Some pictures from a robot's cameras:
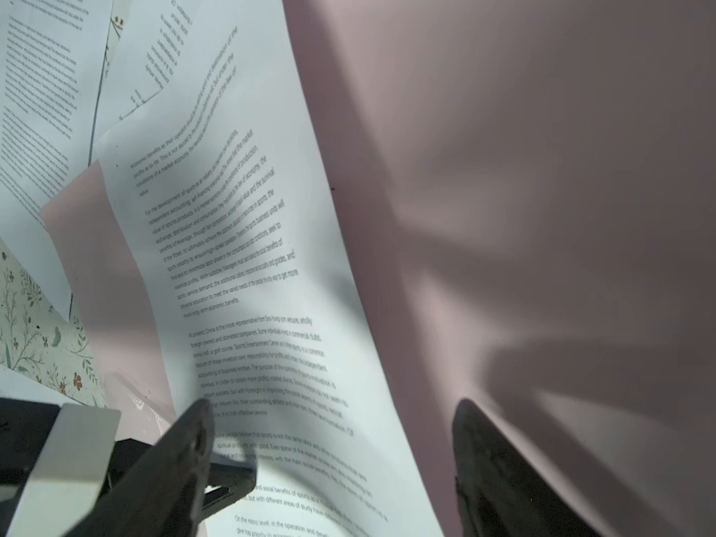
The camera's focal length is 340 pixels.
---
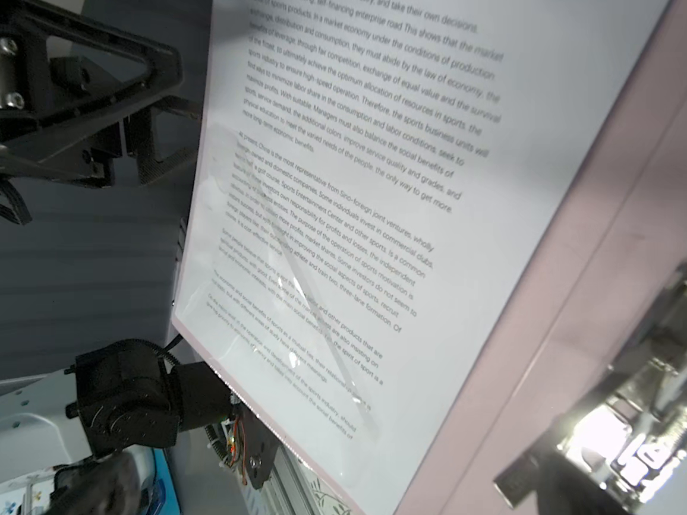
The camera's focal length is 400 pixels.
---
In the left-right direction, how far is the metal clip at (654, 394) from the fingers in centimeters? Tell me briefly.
Should be 10.9 centimeters right.
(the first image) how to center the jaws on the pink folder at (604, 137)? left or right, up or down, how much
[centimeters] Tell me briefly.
Approximately 9.0 centimeters right and 6.0 centimeters up.
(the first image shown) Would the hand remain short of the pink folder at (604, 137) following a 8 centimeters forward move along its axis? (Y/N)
N
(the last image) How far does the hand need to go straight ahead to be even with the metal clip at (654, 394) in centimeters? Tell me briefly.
About 3.8 centimeters.
